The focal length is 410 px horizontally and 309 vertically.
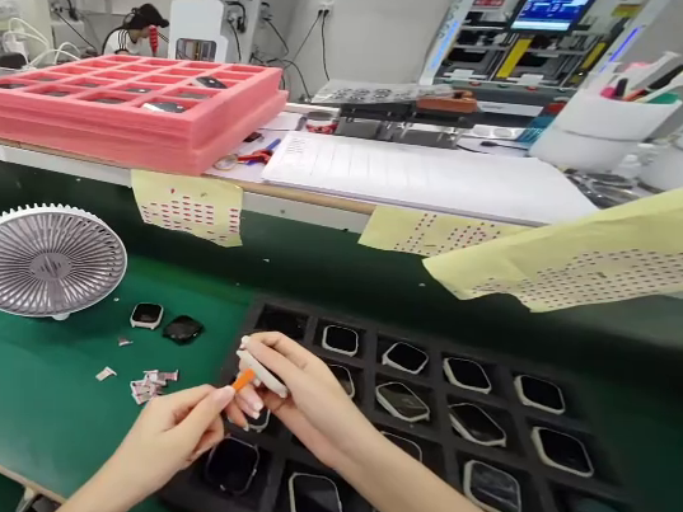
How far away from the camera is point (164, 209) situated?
1.515ft

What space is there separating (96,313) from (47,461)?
0.222 meters

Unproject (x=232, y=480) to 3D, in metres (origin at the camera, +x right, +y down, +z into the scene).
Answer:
(-0.085, 0.246, 0.341)

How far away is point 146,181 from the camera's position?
1.418 ft

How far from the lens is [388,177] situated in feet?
1.602

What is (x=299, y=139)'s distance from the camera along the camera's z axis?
558 mm

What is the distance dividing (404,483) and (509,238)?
27.8 centimetres

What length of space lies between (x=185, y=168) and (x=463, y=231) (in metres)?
0.277

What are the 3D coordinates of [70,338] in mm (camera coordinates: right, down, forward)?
(-314, 141, 426)

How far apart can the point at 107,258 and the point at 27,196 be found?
855 millimetres

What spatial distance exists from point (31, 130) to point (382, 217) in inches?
16.44

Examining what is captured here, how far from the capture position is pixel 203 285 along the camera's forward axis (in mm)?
593

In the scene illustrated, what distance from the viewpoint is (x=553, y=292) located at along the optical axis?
1.619 feet

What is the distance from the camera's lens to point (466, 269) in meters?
0.482

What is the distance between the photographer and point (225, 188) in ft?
1.402

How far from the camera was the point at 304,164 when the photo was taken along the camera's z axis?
1.572 ft

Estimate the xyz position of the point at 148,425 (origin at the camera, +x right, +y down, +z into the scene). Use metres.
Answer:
(-0.128, 0.161, 0.267)
